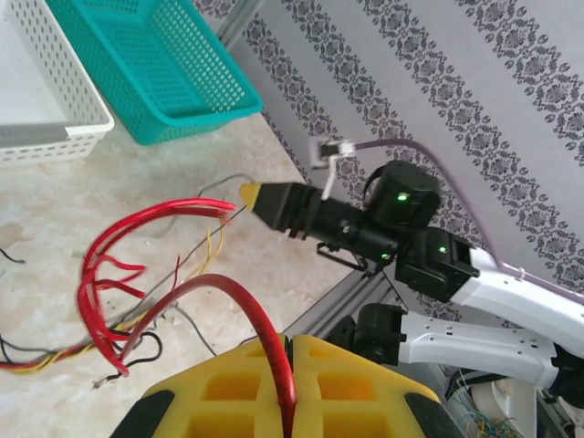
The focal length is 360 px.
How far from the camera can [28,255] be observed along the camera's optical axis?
396 mm

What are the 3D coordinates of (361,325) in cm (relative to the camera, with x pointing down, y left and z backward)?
(15.7, -11.6, -54.7)

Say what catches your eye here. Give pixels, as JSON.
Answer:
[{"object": "cables", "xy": [94, 261]}]

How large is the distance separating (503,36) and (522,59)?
0.05m

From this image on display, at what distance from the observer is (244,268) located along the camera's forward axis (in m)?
0.59

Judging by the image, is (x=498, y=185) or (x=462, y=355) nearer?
(x=462, y=355)

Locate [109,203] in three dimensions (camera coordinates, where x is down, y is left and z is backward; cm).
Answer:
(-2.5, 24.2, -49.0)

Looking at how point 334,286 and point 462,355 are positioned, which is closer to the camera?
point 462,355

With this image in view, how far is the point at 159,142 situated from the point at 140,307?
0.29 meters

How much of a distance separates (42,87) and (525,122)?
0.79m

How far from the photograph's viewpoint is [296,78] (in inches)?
34.60

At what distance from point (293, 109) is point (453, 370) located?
2.391 feet

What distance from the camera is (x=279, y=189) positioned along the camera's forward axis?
407 mm

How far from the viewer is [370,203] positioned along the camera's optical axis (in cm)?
40.0

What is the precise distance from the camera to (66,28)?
533 millimetres

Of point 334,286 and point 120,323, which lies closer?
point 120,323

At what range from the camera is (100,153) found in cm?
51.9

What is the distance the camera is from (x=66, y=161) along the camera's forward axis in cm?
47.9
